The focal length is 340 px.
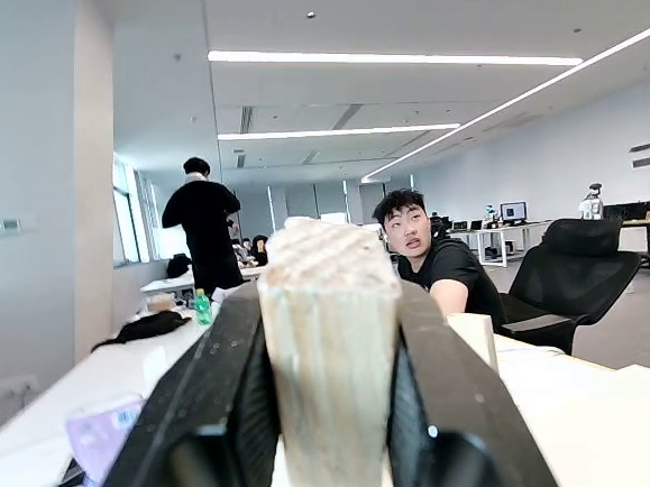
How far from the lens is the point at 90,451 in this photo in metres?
0.471

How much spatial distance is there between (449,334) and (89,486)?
659mm

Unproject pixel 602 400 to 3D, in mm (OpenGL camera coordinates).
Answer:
(455, -257, -542)

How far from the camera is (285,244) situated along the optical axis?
77mm

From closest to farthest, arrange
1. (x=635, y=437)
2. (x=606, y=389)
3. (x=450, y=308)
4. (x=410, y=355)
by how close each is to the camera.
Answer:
1. (x=410, y=355)
2. (x=635, y=437)
3. (x=606, y=389)
4. (x=450, y=308)

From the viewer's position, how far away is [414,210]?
1.231 metres

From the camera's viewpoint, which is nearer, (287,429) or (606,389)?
(287,429)

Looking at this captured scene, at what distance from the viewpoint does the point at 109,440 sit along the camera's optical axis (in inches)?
18.90

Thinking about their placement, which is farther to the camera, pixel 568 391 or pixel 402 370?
pixel 568 391

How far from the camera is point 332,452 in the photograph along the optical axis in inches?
2.87

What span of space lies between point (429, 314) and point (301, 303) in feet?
0.088

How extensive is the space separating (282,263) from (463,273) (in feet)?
3.570

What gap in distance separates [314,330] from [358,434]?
2.6cm

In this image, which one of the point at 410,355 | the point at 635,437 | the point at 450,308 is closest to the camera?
the point at 410,355

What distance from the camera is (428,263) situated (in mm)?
1206

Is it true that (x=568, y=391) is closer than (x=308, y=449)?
No

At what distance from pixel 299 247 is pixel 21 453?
843mm

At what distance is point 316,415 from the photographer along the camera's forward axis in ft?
0.227

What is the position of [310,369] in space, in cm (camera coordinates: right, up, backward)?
(-0.3, -2.5, -6.6)

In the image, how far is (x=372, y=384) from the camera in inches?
2.56

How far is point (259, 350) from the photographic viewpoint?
64 millimetres

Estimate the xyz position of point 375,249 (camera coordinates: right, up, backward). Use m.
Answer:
(0.012, -0.002, -0.078)

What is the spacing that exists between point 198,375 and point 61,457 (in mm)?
763
